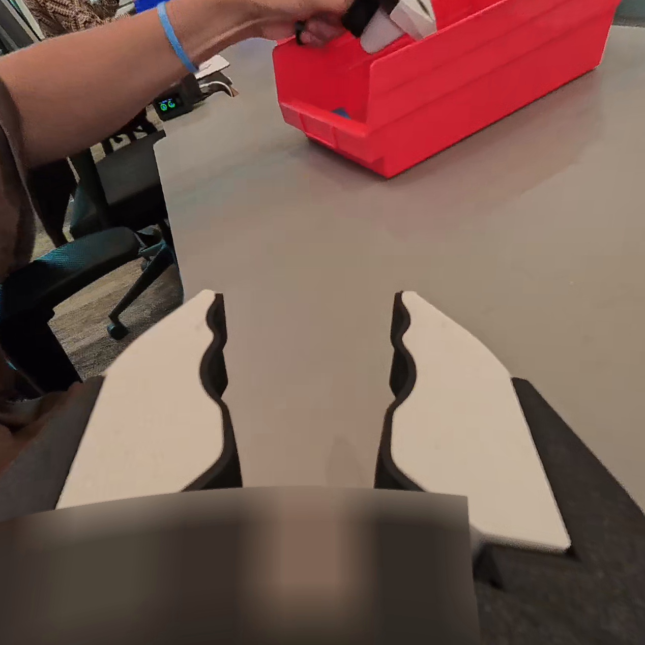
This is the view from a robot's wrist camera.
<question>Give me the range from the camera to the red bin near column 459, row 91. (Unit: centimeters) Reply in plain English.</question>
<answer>It's roughly 36.9 centimeters from the lens.</answer>
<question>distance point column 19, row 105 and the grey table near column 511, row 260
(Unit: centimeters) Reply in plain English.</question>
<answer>I get 45.5 centimeters.</answer>
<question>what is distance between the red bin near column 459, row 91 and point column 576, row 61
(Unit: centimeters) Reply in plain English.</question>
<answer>They're about 14.5 centimeters apart.</answer>
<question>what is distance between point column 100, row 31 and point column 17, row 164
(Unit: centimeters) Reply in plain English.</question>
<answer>Straight line: 15.2 centimeters.</answer>
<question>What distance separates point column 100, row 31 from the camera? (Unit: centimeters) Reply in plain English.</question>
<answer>39.2 centimeters.</answer>
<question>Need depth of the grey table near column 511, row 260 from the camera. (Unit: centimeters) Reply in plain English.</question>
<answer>About 28.0 centimeters.</answer>
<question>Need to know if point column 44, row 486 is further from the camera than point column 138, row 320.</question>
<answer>No.</answer>
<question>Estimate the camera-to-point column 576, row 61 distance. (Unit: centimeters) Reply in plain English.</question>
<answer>Close to 41.2 centimeters.</answer>
